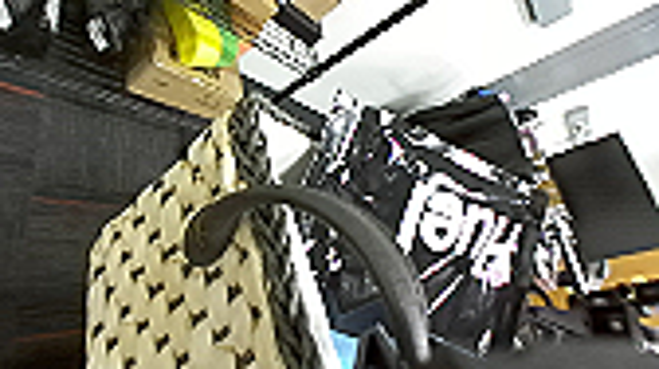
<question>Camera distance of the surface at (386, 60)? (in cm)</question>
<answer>154.2 centimetres from the camera.</answer>
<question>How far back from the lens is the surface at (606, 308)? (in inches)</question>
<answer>The surface at (606, 308) sits about 15.8 inches away.</answer>
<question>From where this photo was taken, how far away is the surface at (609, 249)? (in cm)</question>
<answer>Approximately 174.1 centimetres.</answer>
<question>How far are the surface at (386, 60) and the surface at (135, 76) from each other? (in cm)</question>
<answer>Somewhere around 103.3 centimetres.</answer>
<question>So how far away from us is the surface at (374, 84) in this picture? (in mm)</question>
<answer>That's 1702 millimetres.</answer>
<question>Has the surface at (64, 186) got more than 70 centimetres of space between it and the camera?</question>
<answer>Yes.</answer>
